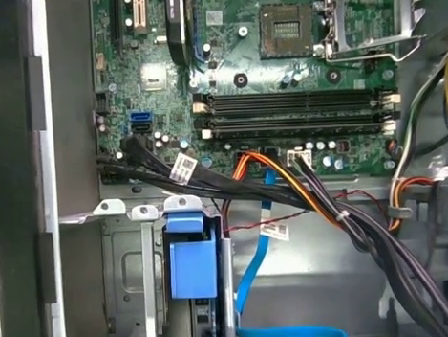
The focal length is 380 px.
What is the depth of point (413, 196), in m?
0.278
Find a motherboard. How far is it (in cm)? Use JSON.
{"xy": [213, 69], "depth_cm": 30.9}
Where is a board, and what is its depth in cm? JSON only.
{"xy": [138, 78], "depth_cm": 31.1}
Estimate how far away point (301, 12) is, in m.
0.302
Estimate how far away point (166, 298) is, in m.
0.182
